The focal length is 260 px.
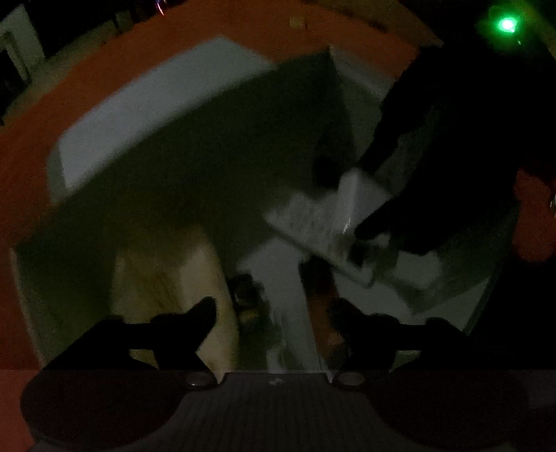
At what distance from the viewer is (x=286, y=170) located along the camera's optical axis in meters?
0.276

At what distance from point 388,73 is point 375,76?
10.88 inches

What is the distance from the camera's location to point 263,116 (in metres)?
0.248

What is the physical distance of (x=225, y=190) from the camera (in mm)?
266

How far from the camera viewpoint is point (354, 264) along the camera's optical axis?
231mm

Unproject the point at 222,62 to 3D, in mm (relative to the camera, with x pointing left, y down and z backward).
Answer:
(75, -276, -331)

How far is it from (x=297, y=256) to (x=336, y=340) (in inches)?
3.37

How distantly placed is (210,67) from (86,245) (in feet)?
1.027

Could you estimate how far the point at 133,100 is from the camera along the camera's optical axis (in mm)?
327

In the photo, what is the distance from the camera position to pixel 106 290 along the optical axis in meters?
0.219

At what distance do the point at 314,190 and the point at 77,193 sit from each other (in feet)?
0.731

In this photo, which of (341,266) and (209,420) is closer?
(209,420)

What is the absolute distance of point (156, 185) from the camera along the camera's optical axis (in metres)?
0.213

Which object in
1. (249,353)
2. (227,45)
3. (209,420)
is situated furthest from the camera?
(227,45)

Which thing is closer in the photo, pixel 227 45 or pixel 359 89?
pixel 359 89

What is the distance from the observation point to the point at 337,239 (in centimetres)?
23.8

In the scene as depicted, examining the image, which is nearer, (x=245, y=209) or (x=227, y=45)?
(x=245, y=209)

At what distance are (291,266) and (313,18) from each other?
639 mm

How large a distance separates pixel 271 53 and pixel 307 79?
233 mm

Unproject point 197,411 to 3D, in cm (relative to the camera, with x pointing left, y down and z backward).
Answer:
(1.6, 3.7, -4.6)

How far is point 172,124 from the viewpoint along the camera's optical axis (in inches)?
6.86

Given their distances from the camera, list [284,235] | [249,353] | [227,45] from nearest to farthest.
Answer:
[249,353] < [284,235] < [227,45]

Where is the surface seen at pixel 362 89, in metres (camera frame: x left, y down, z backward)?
(-0.089, -0.146, -0.211)
